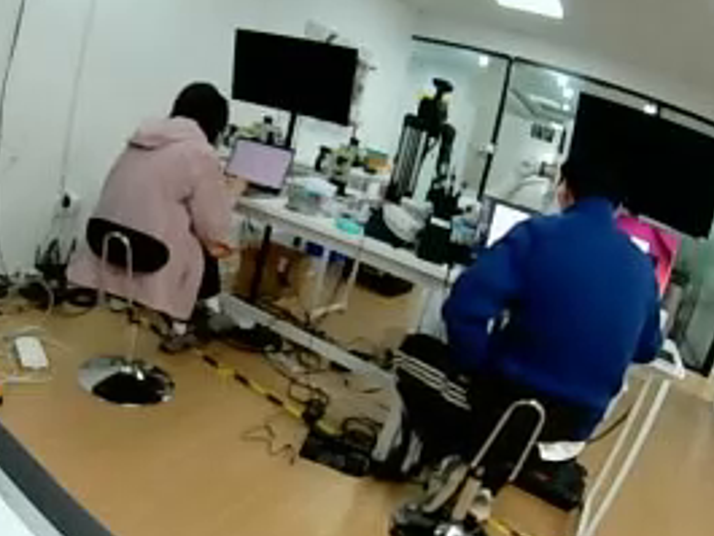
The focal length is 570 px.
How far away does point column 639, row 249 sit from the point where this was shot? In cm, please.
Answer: 132.6cm.
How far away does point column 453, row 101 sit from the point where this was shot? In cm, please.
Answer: 572.6cm.
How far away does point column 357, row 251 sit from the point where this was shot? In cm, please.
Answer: 190.9cm.
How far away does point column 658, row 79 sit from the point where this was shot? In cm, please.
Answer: 492.8cm.
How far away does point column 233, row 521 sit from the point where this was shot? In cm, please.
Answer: 147.9cm.
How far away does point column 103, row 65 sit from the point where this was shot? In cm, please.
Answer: 271.6cm.
